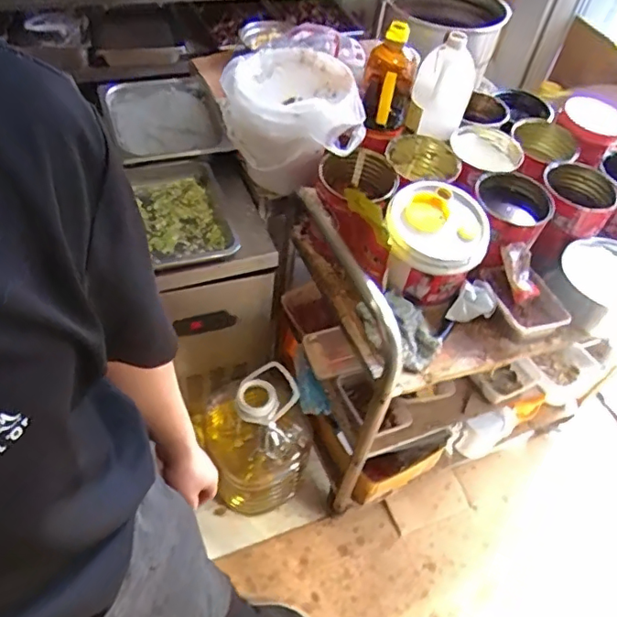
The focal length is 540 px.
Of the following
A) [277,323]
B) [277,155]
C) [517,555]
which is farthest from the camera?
[517,555]

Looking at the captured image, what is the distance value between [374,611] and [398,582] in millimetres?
125

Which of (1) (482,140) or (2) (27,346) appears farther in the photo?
(1) (482,140)

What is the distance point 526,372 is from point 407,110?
72.4 cm

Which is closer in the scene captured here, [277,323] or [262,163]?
[262,163]

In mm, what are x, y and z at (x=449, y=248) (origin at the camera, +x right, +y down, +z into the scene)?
(275, -117, 1043)

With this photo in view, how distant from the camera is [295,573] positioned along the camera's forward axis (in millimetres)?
1564

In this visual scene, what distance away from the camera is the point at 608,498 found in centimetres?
172.9

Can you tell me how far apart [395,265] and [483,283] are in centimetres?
21.2

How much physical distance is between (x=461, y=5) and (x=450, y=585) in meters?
1.583

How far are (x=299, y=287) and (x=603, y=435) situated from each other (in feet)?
4.124

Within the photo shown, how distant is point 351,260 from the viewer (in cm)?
101.5

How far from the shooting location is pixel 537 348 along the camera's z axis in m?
1.098

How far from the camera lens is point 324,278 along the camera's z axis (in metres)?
1.200

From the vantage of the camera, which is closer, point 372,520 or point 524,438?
point 372,520

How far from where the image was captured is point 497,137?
127.6 cm

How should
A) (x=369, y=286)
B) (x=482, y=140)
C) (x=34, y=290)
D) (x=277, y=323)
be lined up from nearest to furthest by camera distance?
1. (x=34, y=290)
2. (x=369, y=286)
3. (x=482, y=140)
4. (x=277, y=323)

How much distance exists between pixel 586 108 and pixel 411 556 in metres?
1.329

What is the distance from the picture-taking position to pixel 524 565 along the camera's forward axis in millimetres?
1611

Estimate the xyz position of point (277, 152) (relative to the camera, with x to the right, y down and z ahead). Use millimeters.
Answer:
(-64, -324, 1113)

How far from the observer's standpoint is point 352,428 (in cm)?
130.0

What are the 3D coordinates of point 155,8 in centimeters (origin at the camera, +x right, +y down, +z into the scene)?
(-57.4, -112.3, 200.6)

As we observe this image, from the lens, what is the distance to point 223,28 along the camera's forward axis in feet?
6.873
